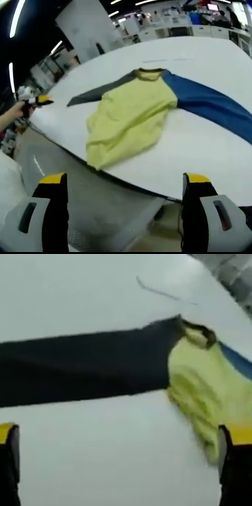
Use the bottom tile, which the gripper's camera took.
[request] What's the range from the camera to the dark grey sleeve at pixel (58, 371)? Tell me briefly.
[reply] Somewhere near 27.9 cm.
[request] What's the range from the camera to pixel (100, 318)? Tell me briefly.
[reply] Somewhere near 39.4 cm.
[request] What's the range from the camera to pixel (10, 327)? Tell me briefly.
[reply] Somewhere near 27.9 cm.
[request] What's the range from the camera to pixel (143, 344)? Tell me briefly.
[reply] Somewhere near 39.8 cm.
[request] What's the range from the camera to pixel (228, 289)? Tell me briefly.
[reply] Somewhere near 326.4 cm.
